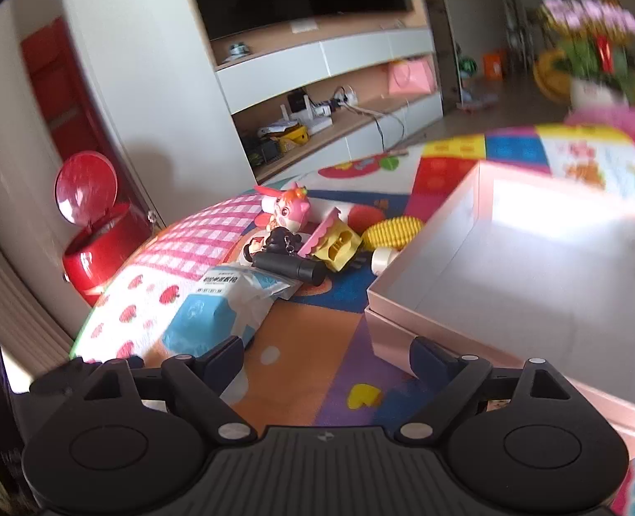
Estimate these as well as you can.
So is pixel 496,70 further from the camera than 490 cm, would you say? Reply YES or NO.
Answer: NO
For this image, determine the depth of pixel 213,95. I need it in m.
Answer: 0.98
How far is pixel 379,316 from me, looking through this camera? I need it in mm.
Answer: 174
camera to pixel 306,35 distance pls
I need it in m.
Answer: 1.30
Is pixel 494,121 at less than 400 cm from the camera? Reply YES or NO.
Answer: YES
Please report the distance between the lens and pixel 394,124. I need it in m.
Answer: 1.68
